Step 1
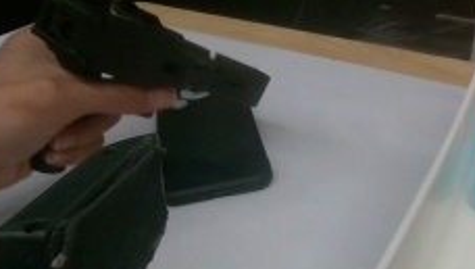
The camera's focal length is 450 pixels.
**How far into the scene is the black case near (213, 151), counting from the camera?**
33.4 cm

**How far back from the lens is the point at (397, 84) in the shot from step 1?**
40.2 cm

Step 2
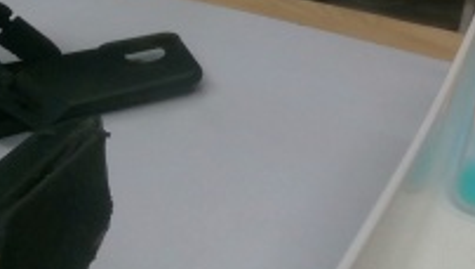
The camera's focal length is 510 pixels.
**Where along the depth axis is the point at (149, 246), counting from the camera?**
26.2 cm

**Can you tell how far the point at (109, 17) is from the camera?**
47.9 cm

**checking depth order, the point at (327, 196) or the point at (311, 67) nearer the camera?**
the point at (327, 196)

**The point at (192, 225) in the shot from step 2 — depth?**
27.2 cm

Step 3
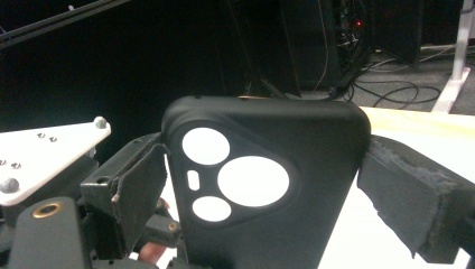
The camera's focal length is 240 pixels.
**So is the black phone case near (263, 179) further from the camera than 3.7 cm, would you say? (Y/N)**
Y

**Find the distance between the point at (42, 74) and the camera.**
82.6 cm

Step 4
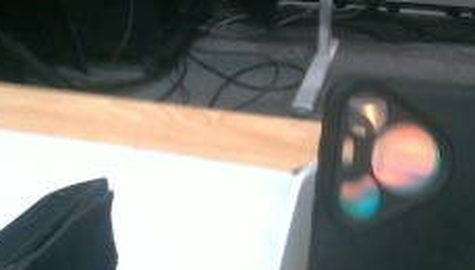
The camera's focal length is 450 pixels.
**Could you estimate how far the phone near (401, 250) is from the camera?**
18.6 cm

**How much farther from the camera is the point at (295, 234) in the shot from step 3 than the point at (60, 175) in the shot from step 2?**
2.4 cm

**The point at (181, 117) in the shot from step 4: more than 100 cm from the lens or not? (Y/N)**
N

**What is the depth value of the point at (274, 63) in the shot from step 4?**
175.3 cm

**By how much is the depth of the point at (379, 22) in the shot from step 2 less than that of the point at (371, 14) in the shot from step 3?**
123.5 cm

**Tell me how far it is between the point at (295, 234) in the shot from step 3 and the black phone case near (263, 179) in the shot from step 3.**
3.2 cm

